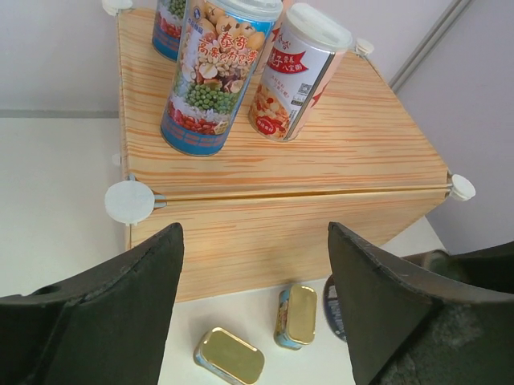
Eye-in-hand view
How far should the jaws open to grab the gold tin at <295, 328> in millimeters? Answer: 64 mm
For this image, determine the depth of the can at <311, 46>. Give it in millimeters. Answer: 266 mm
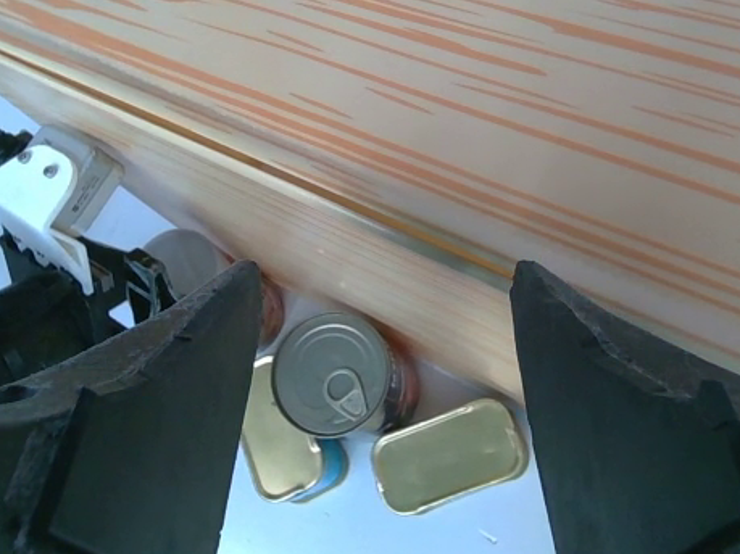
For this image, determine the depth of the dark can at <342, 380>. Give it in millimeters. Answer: 377 mm
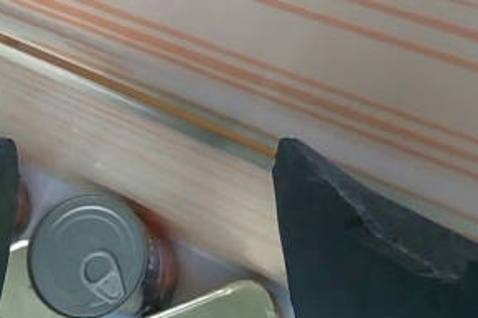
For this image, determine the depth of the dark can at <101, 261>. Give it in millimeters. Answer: 380 mm
